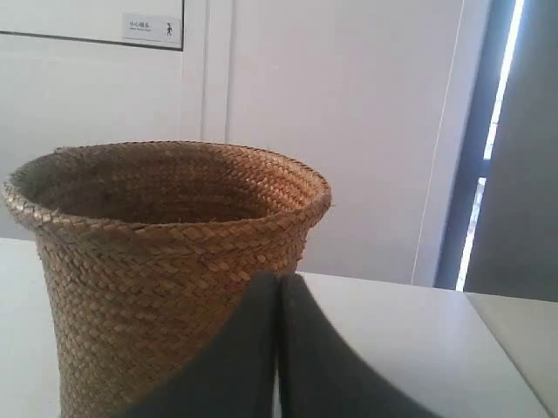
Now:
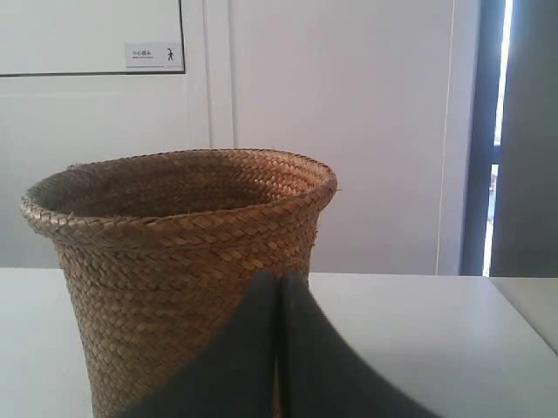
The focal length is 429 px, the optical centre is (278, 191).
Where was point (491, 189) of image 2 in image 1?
[475, 201]
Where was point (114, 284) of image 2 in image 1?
[95, 283]
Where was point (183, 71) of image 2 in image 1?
[180, 49]
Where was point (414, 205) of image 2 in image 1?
[398, 210]
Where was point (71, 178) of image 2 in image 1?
[57, 161]
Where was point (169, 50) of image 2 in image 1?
[168, 25]
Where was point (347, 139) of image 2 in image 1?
[340, 138]
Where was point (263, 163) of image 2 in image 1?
[257, 163]
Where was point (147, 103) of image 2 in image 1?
[141, 78]
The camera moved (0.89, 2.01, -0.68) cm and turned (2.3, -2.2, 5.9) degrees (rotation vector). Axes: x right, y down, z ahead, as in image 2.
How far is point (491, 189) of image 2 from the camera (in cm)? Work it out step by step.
Match in image 1: (475, 201)
Lens distortion: small
Without the rotation = (475, 201) rotated by (-2.3, 2.2, -5.9) degrees = (496, 197)
Disparity in y = 197 - 189 = 8 px, too small to triangulate
Depth ~ 90.8 cm
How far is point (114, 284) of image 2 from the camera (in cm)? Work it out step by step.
Match in image 1: (95, 283)
Lens distortion: small
Without the rotation = (95, 283) rotated by (-2.3, 2.2, -5.9) degrees = (124, 317)
Disparity in y = 317 - 284 = 33 px
Pixels from centre = 317 - 191 = 126 px
Depth = (focal length * move down - pixels from centre * move ahead) / disparity = (429 * 2.01 - 126 * (-0.68)) / 33 = (862.29 - (-85.68)) / 33 = 947.97 / 33 = 28.7 cm
